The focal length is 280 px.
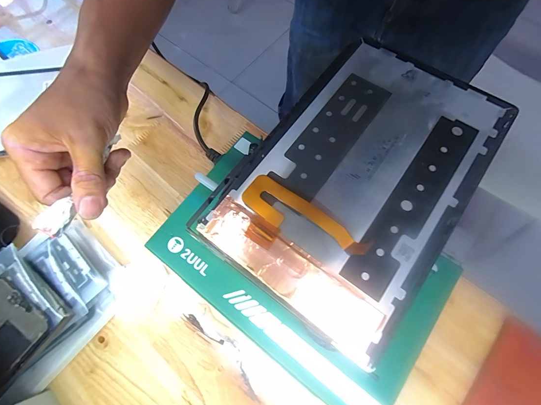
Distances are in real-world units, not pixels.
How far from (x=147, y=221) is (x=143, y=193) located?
0.126 ft

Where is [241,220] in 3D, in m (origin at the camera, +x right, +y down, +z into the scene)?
(-0.022, 0.013, 0.202)

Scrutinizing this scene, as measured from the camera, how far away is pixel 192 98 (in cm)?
40.3

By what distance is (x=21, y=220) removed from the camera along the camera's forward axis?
340 millimetres

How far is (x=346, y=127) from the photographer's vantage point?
0.23 m

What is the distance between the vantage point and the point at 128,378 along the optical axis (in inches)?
11.25

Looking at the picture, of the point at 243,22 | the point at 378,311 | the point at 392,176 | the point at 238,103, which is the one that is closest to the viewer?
the point at 378,311

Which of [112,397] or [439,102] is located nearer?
[439,102]

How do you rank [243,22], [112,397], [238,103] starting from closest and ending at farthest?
[112,397]
[238,103]
[243,22]

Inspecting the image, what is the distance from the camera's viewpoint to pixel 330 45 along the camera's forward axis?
1.643 ft

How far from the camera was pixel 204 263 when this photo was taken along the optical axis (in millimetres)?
237

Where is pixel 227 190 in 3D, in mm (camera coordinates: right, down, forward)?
(-34, -9, 213)

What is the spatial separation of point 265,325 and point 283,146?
0.14 m

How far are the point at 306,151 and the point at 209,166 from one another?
0.19m

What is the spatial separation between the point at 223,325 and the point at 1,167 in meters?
0.36

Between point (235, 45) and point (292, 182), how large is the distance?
1656mm

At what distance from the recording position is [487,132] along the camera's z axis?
0.23m

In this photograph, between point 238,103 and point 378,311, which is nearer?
point 378,311

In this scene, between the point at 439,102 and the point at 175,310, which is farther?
the point at 175,310

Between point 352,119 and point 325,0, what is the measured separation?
34.1 cm

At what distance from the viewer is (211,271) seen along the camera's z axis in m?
0.23

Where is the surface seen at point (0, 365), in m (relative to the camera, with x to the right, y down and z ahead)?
(-0.233, 0.141, 0.231)

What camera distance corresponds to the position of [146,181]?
1.186ft
